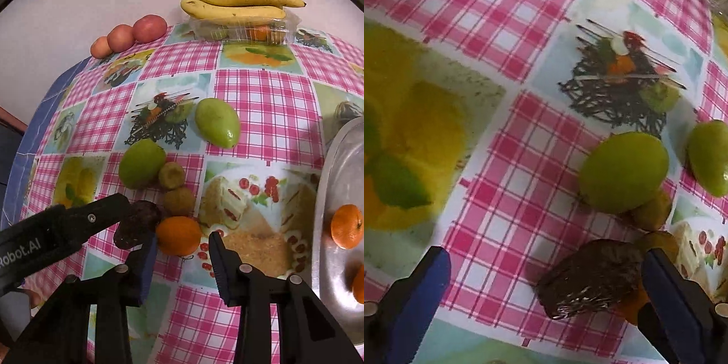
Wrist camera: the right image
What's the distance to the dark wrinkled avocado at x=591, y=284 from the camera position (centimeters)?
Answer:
Somewhere near 13.2 cm.
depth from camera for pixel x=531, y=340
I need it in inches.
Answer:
Roughly 5.6 in.
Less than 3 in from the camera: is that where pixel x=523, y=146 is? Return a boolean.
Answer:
false
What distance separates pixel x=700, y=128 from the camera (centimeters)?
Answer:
It's roughly 17.8 cm from the lens.
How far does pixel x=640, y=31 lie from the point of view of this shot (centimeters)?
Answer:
I'd say 19.2 cm.
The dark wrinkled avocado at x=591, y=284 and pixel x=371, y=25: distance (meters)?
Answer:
Around 0.186 m.
